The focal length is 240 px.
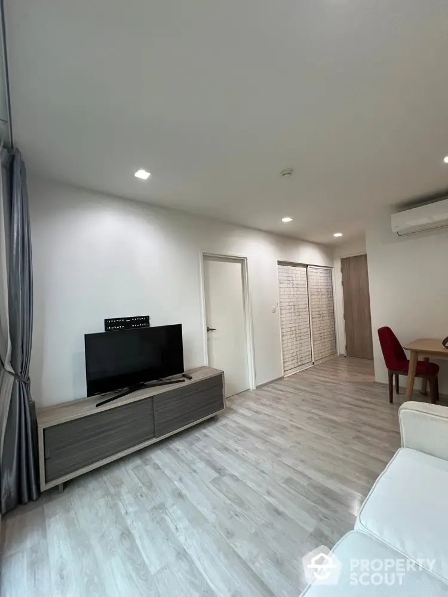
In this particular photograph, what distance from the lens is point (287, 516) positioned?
1.56m

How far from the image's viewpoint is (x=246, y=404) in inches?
131

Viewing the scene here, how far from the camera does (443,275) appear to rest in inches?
127

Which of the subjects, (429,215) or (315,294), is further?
(315,294)

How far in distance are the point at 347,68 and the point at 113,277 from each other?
2468mm

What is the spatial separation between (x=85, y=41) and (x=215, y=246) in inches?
97.9

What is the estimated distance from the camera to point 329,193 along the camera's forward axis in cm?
284

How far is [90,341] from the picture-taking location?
2193mm

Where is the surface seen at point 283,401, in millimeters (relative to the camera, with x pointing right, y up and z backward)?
(831, -1441, -3365)

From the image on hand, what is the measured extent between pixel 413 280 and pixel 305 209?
6.19 feet

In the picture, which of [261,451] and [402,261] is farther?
[402,261]

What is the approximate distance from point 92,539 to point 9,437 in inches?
36.2

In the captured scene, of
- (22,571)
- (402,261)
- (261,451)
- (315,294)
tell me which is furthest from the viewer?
(315,294)

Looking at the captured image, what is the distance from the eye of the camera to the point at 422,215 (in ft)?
10.1

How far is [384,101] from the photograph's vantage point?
1.54 metres

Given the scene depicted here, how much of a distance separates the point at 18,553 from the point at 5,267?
177cm

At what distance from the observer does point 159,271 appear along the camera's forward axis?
9.59 feet

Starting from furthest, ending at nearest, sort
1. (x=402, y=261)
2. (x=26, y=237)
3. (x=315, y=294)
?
(x=315, y=294), (x=402, y=261), (x=26, y=237)

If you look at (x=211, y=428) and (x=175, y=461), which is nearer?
(x=175, y=461)

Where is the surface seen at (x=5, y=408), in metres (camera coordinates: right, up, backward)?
(-1.57, -0.79, -1.72)

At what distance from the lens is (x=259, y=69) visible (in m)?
1.30

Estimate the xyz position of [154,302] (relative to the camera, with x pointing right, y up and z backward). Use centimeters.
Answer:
(-82, -5, -285)

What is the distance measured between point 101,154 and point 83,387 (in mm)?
2079
